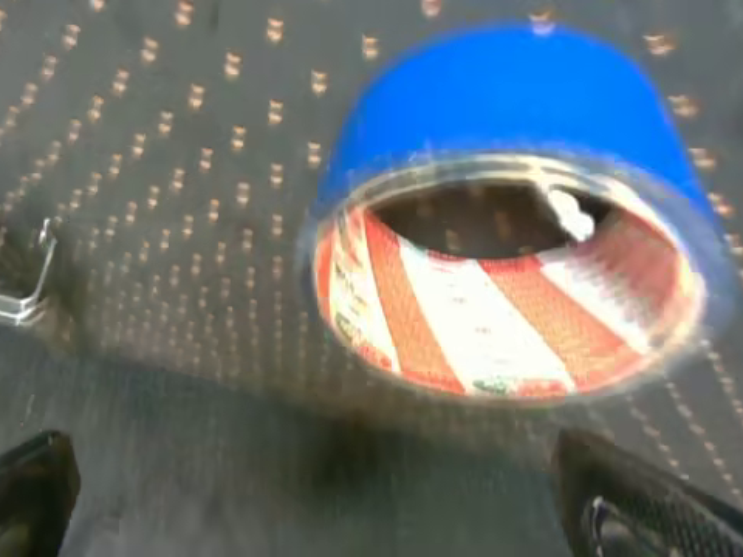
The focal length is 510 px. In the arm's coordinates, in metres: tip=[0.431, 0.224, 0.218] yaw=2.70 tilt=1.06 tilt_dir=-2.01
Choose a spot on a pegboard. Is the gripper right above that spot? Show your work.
Pegboard: pixel (132, 93)
Where the gripper would land: (314, 546)
Offset right in the picture ≈ -0.060 m
Offset up in the picture ≈ 0.106 m
Picture right, in the arm's axes = (cos(yaw), sin(yaw)) = (cos(2.70), sin(2.70)) = (-0.904, 0.427)
Picture up, in the arm's axes = (-sin(yaw), cos(yaw)) = (-0.427, -0.904)
Move = offset right * picture right + offset up * picture up = -0.060 * (-0.904, 0.427) + 0.106 * (-0.427, -0.904) = (0.009, -0.121) m
New position = tip + move = (0.431, 0.224) + (0.009, -0.121) = (0.440, 0.103) m
Length of the move = sqrt(0.009^2 + (-0.121)^2) = 0.121 m
Lined up (within 0.02 m)? 0.121 >= 0.02, so no
